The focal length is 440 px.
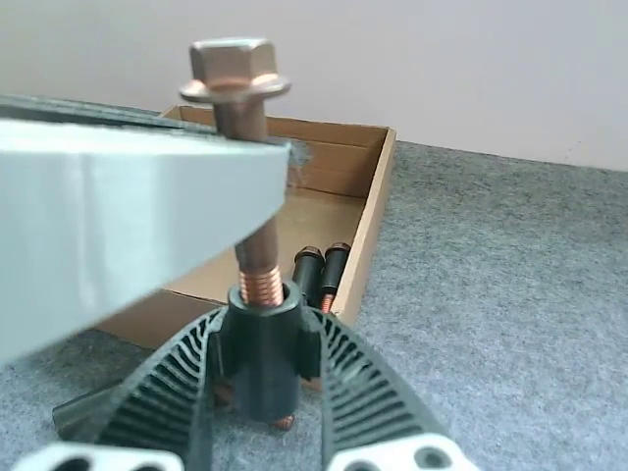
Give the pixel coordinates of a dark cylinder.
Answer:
(83, 413)

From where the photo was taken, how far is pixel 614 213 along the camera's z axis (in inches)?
13.64

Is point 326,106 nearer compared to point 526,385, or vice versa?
point 526,385

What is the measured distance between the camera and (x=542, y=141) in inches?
15.51

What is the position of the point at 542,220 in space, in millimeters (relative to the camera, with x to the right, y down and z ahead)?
(181, -6, 344)

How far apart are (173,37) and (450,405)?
0.423 m

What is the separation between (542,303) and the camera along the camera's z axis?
0.921 ft

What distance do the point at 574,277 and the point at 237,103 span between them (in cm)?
29.1

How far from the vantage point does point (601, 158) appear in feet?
1.256

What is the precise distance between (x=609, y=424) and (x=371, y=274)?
152mm

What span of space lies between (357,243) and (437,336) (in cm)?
8.2

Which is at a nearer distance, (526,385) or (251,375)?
(251,375)

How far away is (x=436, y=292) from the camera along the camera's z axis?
0.957 feet

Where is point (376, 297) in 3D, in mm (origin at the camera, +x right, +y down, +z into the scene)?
(46, 45, 291)

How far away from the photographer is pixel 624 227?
13.13 inches

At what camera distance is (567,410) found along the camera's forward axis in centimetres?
22.8

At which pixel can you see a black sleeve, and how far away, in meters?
(260, 354), 0.114 meters

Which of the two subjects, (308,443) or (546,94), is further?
(546,94)

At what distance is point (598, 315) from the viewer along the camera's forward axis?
0.272m
